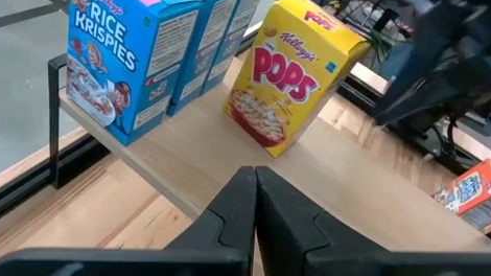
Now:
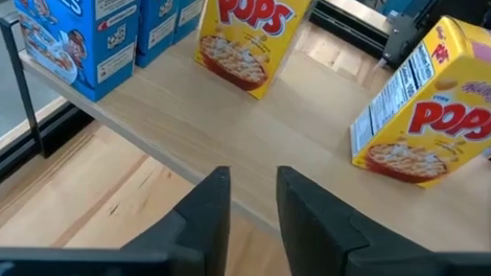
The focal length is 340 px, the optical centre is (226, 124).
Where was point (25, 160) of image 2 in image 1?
[38, 189]
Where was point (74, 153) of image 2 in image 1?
[85, 186]
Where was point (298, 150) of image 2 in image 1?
hidden
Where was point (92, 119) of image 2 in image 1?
[105, 154]
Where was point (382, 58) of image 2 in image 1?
[382, 120]
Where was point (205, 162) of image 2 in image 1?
hidden
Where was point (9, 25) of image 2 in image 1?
[58, 67]
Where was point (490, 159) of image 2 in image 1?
[487, 234]
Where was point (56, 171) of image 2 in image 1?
[67, 204]
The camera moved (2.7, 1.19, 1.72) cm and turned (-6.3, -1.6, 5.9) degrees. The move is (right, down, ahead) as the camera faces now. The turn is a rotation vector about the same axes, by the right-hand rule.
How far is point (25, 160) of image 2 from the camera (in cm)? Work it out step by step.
Match in image 1: (38, 189)
Lens distortion: small
Without the rotation = (38, 189) rotated by (6.3, 1.6, -5.9) degrees = (59, 168)
Parallax in x = 59 - 25 = 34 px
Pixels from centre = 59 - 226 = -167 px
Depth = (focal length · move right - pixels from centre · move ahead) / parallax = (340 · 2.7 - (-167) · 1.72) / 34 = (918 - (-287.24)) / 34 = 1205.24 / 34 = 35.4 cm
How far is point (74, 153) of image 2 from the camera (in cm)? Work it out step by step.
Match in image 1: (85, 186)
Lens distortion: small
Without the rotation = (85, 186) rotated by (6.3, 1.6, -5.9) degrees = (103, 161)
Parallax in x = 103 - 74 = 29 px
Pixels from centre = 103 - 226 = -123 px
Depth = (focal length · move right - pixels from centre · move ahead) / parallax = (340 · 2.7 - (-123) · 1.72) / 29 = (918 - (-211.56)) / 29 = 1129.56 / 29 = 39.0 cm
